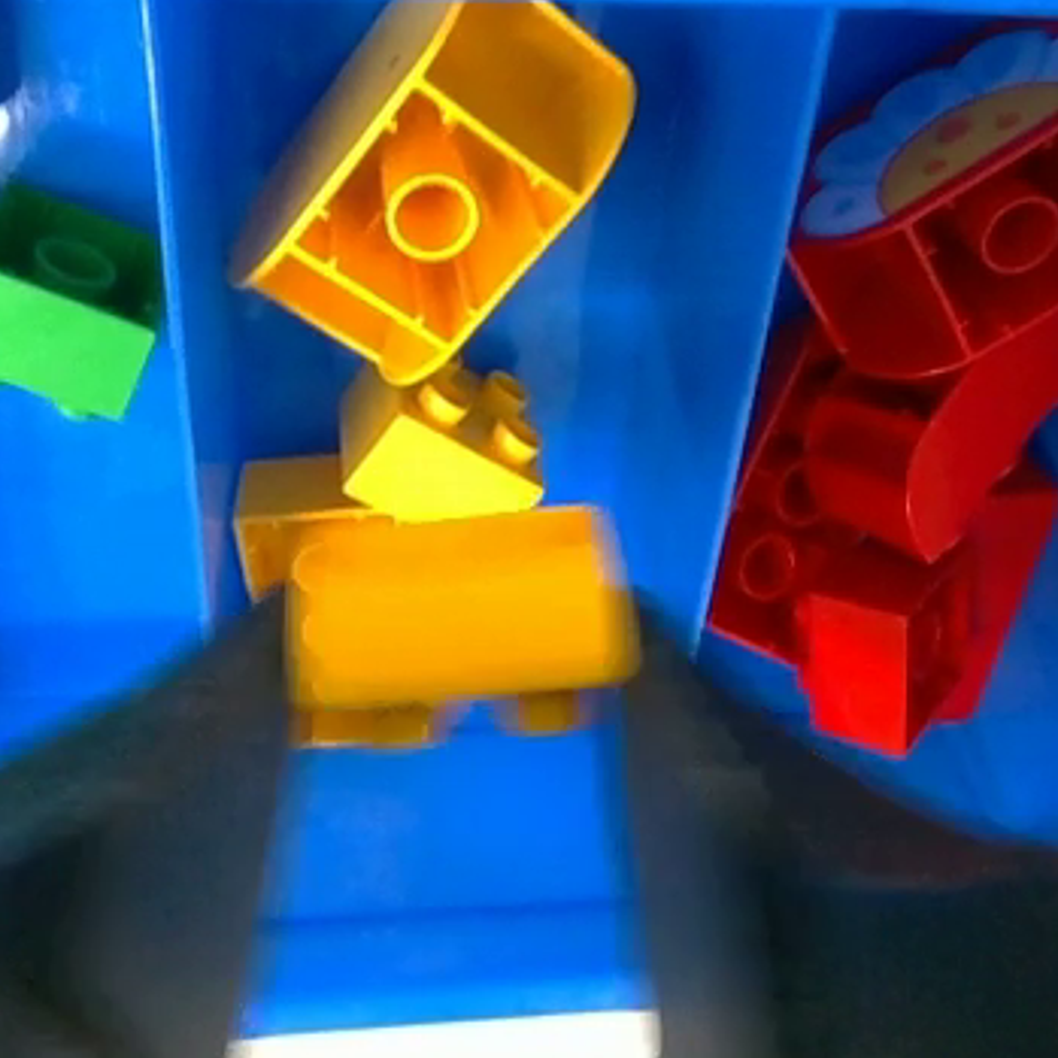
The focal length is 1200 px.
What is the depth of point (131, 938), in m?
0.086
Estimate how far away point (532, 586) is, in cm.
12.2
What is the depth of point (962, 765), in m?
0.262
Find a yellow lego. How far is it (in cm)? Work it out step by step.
Pixel: (441, 447)
Edge pixels: (343, 446), (537, 439)
Size in the image = √((537 − 343)² + (446 − 439)²) = 194 px
True size ≈ 3.5 cm
Distance from the camera = focal length × true size / size in the image = 1200 × 3.5 / 194 = 21.6 cm
